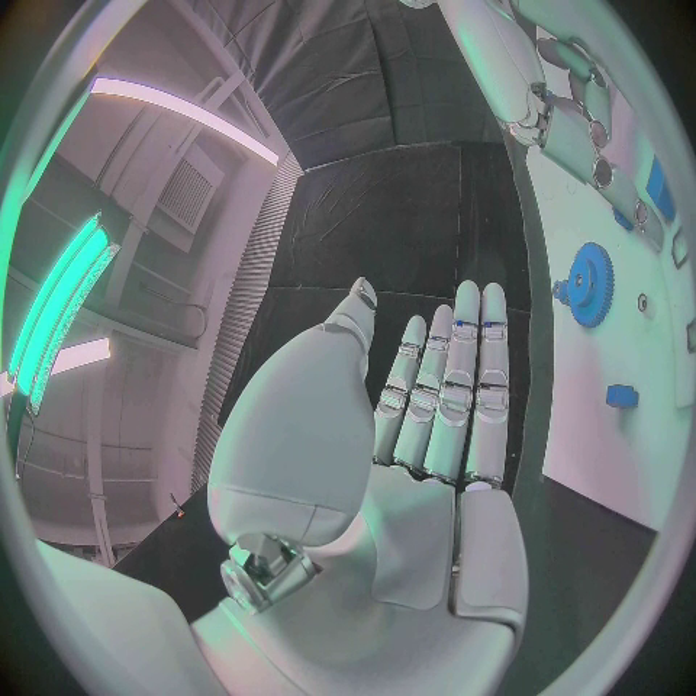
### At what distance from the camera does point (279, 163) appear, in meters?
The depth is 1.366 m.

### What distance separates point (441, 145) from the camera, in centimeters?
Roughly 73.0 cm.

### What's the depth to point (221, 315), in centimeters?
It's about 127.4 cm away.

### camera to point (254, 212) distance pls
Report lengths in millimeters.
Roughly 1321 mm.

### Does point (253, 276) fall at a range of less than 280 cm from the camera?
Yes

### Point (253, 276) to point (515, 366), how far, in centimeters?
Estimated: 139.7 cm.

